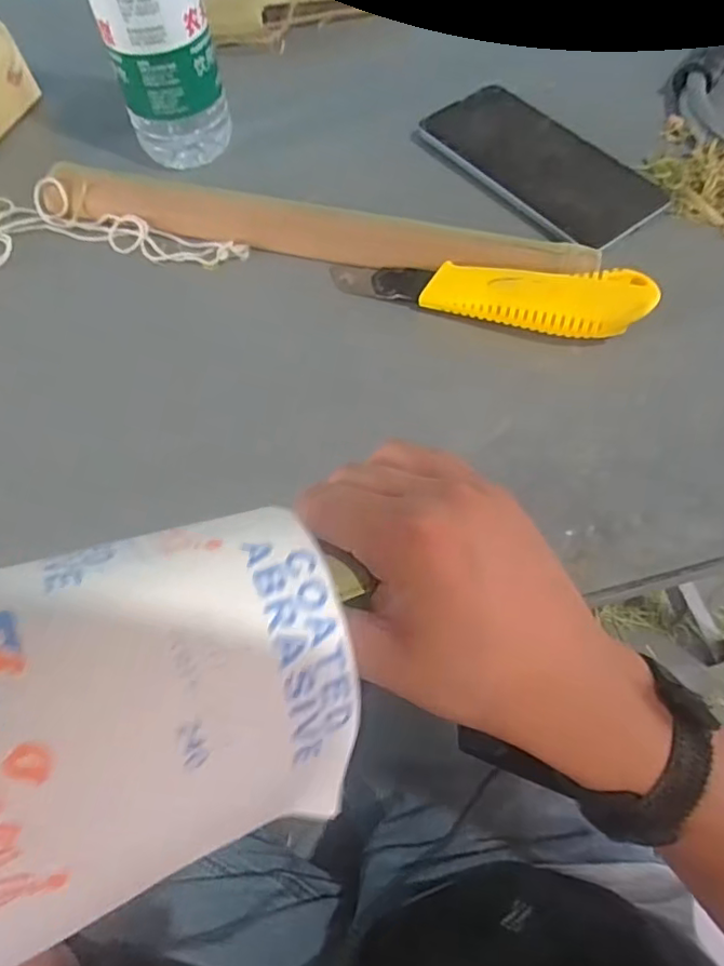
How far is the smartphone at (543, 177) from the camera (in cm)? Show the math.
Opposite edges: (441, 109), (635, 230)
Physical size across the line of sight ≈ 14.5 cm
Apparent size = √((635 − 441)² + (230 − 109)²) = 229 px
Focal length ≈ 610 px
Depth = focal length × physical size / apparent size = 610 × 14.5 / 229 = 38.6 cm
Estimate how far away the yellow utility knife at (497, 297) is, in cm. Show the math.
Opposite edges: (338, 289), (659, 303)
Physical size across the line of sight ≈ 17.4 cm
Apparent size = √((659 − 338)² + (303 − 289)²) = 321 px
Depth = focal length × physical size / apparent size = 610 × 17.4 / 321 = 33.1 cm
